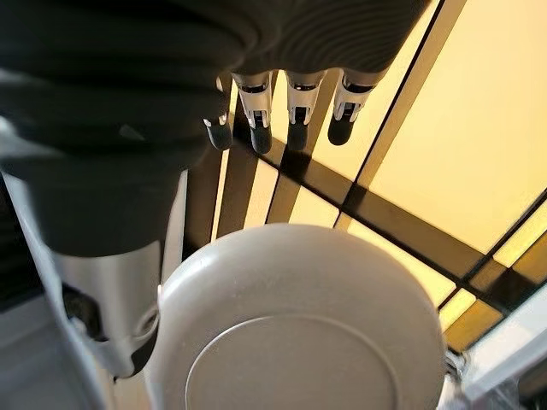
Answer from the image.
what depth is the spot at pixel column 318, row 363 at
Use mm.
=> 158mm
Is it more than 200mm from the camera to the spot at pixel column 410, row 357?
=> no
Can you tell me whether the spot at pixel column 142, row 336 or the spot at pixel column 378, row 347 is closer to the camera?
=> the spot at pixel column 142, row 336
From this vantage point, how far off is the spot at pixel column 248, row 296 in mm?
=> 156mm
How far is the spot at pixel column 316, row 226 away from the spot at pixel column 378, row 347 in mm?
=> 76mm
